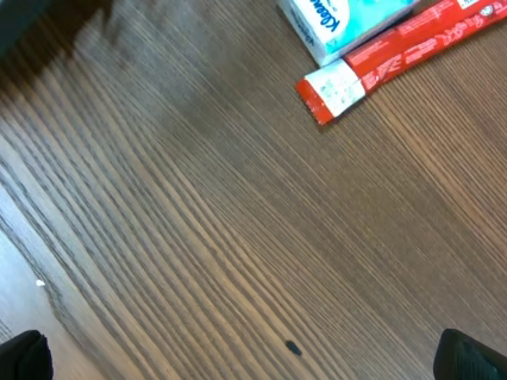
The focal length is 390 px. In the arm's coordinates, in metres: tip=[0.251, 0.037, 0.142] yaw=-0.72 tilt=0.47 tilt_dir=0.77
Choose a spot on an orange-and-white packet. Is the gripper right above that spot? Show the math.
Orange-and-white packet: pixel (333, 87)
Going straight down, the gripper lands at: (232, 271)
Gap right in the picture ~ 0.062 m
Gap up in the picture ~ 0.116 m
Picture right, in the arm's axes = (cos(yaw), sin(yaw)) = (cos(-0.72), sin(-0.72)) = (0.752, -0.659)
Picture up, in the arm's axes = (-sin(yaw), cos(yaw)) = (0.659, 0.752)
Move = gap right * picture right + gap up * picture up = 0.062 * (0.752, -0.659) + 0.116 * (0.659, 0.752) = (0.123, 0.046) m
Target = tip + move = (0.251, 0.037) + (0.123, 0.046) = (0.374, 0.083) m
Distance to move = sqrt(0.123**2 + 0.046**2) = 0.131 m
Lined up (within 0.02 m)? 0.131 >= 0.02, so no
